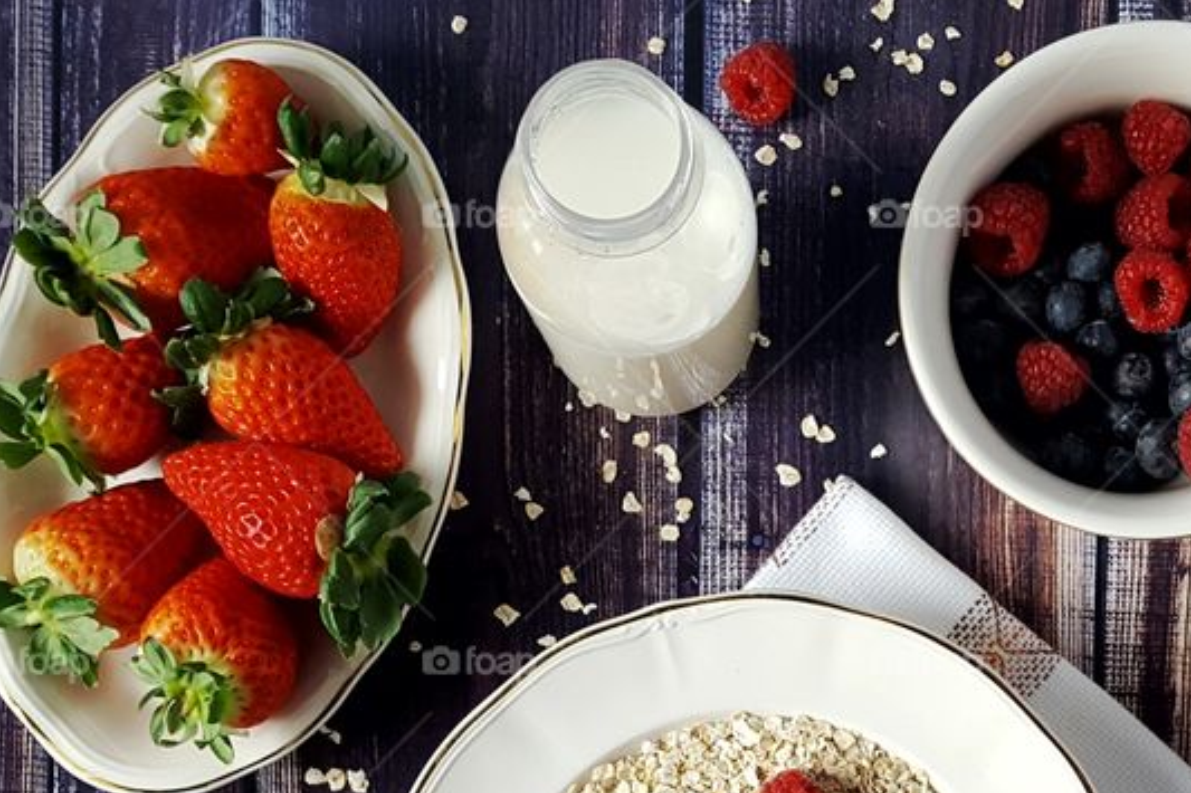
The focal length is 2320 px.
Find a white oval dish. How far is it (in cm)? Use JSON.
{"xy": [387, 369], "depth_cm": 70.9}
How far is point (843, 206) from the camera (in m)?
0.73
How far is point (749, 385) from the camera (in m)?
0.73
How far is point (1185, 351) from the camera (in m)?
0.67
